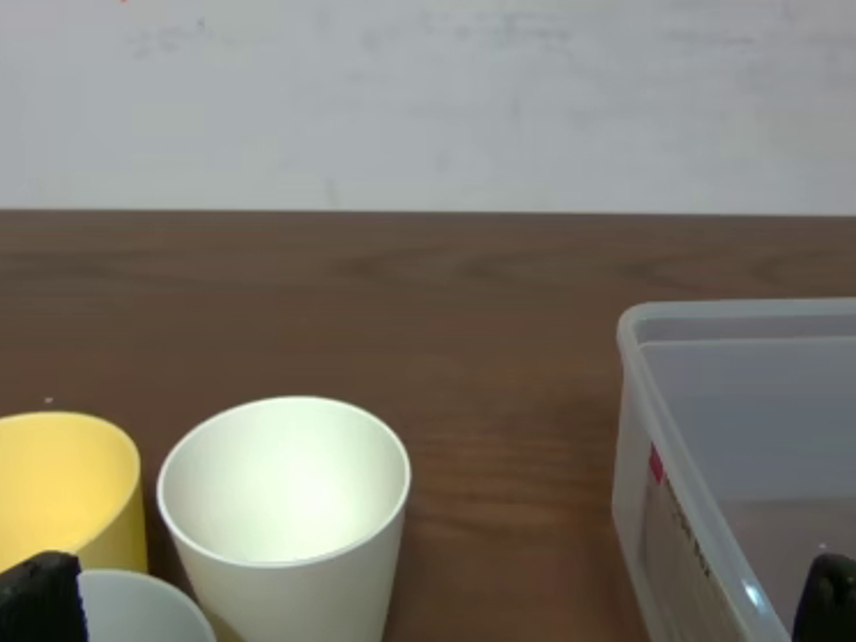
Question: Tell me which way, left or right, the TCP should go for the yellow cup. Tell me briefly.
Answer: Left, I think.

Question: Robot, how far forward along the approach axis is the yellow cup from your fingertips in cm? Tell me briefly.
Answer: Something like 13.7 centimetres.

